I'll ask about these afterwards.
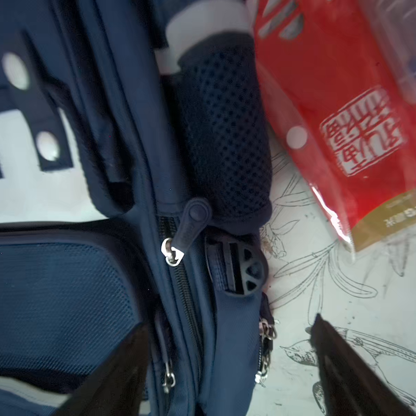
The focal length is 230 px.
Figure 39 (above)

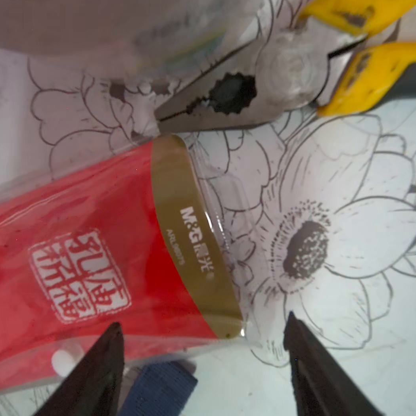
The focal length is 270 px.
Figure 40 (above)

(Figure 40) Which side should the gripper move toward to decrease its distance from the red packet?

Left

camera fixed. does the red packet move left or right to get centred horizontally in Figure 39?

Left

